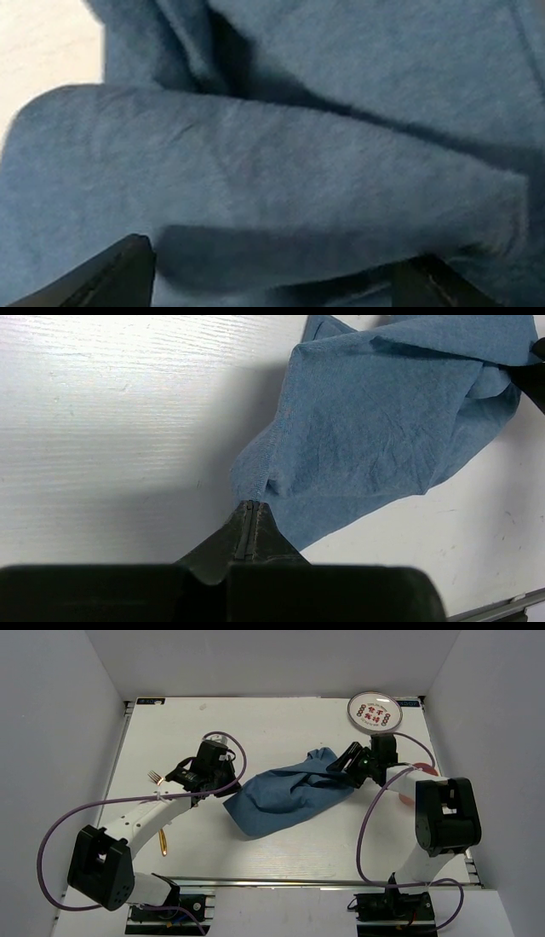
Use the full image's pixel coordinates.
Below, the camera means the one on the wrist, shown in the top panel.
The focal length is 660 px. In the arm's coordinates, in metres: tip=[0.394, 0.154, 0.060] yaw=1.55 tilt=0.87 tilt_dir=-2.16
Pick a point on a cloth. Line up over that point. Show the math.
Cloth: at (298, 20)
Where the gripper would land: (271, 252)
Error right in the image ≈ -0.030 m (measured parallel to the ground, though from here the point appears right of the landing spot)
Error up in the image ≈ 0.041 m
Image right, in the arm's axes = (cos(yaw), sin(yaw)) = (cos(1.55), sin(1.55)) = (0.021, 1.000)
Image up, in the arm's axes = (-sin(yaw), cos(yaw)) = (-1.000, 0.021)
Move = error right * image right + error up * image up = -0.030 * (0.021, 1.000) + 0.041 * (-1.000, 0.021) = (-0.042, -0.029) m
Target = tip + move = (0.394, 0.154) + (-0.042, -0.029) = (0.352, 0.125) m
Distance to move = sqrt((-0.042)^2 + (-0.029)^2) = 0.051 m
Lined up before the move (within 0.02 m)? 0.051 >= 0.02, so no
